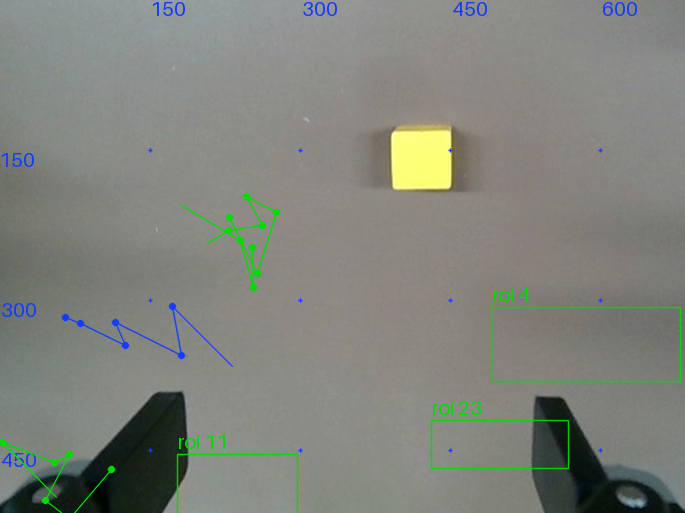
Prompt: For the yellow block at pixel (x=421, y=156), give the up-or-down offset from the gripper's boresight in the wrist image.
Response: 5.4 cm up

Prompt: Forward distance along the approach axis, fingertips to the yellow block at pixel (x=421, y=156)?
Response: 33.5 cm

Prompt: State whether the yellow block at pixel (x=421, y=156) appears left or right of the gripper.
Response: right

